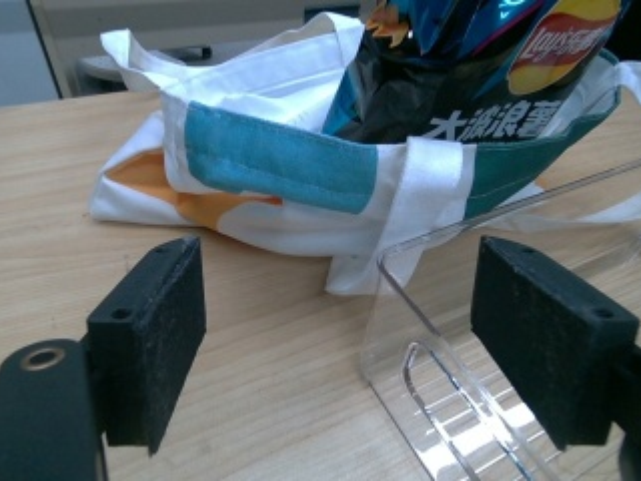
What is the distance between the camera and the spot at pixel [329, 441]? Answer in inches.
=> Roughly 7.9 inches
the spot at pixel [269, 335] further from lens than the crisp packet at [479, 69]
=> Yes
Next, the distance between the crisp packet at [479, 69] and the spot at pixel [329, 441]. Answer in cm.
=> Roughly 18.0 centimeters
